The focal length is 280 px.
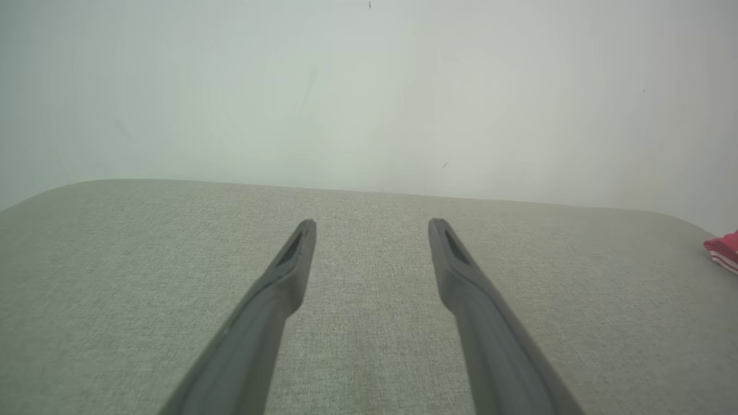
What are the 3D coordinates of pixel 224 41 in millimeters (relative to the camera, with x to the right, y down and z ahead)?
(-222, -275, 415)

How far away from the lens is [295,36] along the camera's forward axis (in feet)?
1.398

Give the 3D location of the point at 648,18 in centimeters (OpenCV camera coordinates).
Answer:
(50.9, -36.8, 46.7)

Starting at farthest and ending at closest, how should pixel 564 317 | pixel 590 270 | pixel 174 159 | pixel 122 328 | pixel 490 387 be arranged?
pixel 174 159
pixel 590 270
pixel 564 317
pixel 122 328
pixel 490 387

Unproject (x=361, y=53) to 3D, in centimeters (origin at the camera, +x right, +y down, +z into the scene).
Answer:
(-1.3, -27.3, 45.0)

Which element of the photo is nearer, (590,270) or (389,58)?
(590,270)

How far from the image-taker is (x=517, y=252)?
0.292 m

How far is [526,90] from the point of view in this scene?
1.676ft

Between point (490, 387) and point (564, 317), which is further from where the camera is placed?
point (564, 317)

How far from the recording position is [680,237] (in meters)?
0.388

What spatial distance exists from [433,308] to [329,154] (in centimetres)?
38.8

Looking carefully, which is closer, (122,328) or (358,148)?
(122,328)

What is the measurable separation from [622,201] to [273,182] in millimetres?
824

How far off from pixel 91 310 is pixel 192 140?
383mm

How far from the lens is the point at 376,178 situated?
560 mm

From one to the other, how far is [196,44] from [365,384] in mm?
515

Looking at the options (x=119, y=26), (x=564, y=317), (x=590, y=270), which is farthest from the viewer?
(x=119, y=26)

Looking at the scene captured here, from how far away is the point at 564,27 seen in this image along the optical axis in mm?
464

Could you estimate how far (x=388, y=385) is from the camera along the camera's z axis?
15.8 centimetres

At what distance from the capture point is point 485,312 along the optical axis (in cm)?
6.8

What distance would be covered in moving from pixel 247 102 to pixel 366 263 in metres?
0.380

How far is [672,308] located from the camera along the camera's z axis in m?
0.245

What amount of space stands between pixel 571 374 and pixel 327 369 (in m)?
0.161
